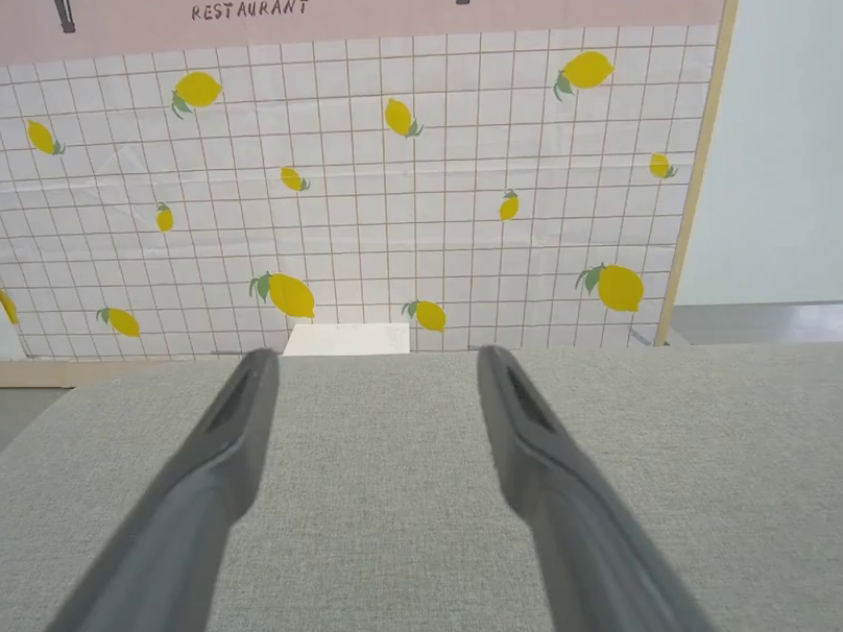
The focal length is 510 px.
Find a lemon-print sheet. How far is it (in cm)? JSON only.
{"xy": [430, 181], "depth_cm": 81.3}
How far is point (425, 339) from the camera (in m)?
0.95
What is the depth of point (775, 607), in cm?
20.1
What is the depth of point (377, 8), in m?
0.70
